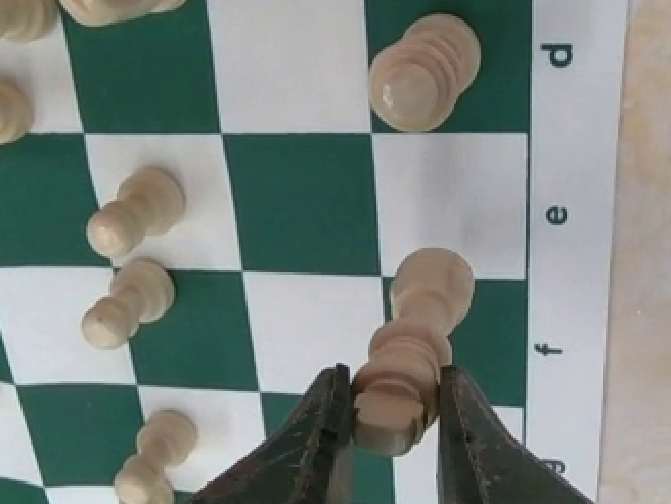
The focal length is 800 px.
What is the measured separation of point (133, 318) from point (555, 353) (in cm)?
10.7

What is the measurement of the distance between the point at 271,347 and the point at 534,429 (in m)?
0.075

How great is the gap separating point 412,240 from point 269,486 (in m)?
0.116

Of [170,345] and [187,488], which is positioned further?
[187,488]

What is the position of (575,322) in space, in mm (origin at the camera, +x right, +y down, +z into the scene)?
(61, 18, 197)

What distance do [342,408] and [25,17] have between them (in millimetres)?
125

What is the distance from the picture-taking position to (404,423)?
0.446ft

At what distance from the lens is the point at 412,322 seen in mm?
153

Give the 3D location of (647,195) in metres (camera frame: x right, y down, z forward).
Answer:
(0.073, -0.013, 0.182)

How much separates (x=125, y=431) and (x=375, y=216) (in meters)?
0.106

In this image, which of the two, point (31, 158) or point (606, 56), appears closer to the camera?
point (606, 56)

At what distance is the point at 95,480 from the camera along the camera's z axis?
255 millimetres

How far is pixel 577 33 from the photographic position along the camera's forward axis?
171 millimetres

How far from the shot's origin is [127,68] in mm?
200

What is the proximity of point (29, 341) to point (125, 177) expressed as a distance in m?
0.063

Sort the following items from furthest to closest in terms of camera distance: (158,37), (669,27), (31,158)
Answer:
(31,158), (158,37), (669,27)

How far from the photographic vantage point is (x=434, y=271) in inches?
6.76

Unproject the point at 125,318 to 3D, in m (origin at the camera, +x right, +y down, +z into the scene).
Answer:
(-0.051, 0.016, 0.201)

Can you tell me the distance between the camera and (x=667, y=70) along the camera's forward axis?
0.559ft

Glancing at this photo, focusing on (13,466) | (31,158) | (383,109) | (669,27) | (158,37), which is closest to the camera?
(383,109)

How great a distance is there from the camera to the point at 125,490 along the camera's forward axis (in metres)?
0.218

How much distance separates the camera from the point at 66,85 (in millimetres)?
205

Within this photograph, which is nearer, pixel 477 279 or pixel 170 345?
pixel 477 279
